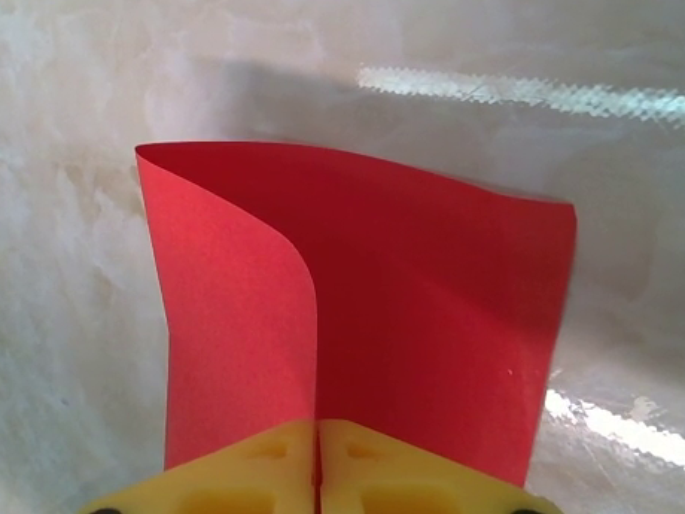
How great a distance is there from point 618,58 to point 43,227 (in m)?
0.191

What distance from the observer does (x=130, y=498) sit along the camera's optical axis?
0.219 feet

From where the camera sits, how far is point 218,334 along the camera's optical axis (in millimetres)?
156

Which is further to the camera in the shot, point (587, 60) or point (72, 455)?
point (72, 455)

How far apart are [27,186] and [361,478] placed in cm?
18.5

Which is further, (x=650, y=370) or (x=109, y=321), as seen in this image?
(x=109, y=321)

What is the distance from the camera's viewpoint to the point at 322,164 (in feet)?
0.406

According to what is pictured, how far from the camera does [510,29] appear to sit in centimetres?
9.8

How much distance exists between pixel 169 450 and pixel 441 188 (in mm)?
136

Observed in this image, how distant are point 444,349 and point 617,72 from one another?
0.059 m

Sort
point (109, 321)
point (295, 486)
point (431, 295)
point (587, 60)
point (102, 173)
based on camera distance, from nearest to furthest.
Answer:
point (295, 486)
point (587, 60)
point (431, 295)
point (102, 173)
point (109, 321)

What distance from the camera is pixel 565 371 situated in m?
0.110

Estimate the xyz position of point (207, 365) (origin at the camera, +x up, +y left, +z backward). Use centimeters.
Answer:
(-3.1, 3.8, -16.5)

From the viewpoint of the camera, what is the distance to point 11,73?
19.3 cm

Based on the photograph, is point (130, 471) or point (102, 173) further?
point (130, 471)

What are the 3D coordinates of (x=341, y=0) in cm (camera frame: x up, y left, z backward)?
(5.1, 0.0, -11.4)

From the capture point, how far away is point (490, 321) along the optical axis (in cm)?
11.2

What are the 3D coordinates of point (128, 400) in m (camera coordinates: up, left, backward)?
(-0.050, 0.075, -0.204)

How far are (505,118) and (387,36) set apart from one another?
28mm

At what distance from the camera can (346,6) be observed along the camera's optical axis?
0.375ft

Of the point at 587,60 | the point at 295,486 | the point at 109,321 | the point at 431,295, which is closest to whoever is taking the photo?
the point at 295,486

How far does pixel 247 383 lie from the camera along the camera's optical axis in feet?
0.512
